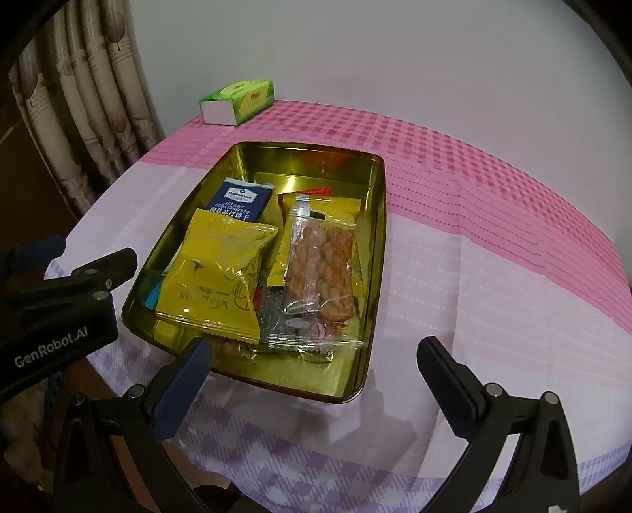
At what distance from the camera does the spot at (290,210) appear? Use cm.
I'd say 20.2cm.
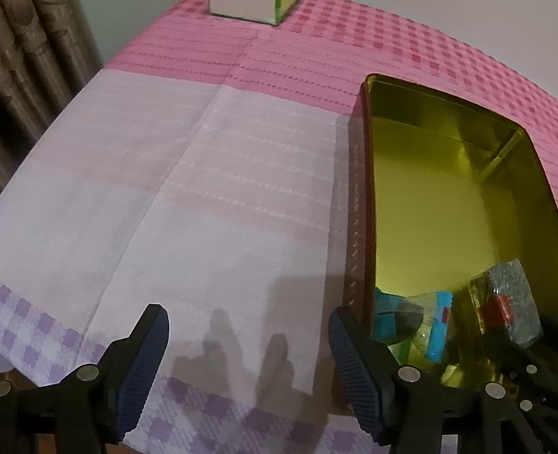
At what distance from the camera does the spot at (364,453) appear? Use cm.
I'd say 14.6cm.
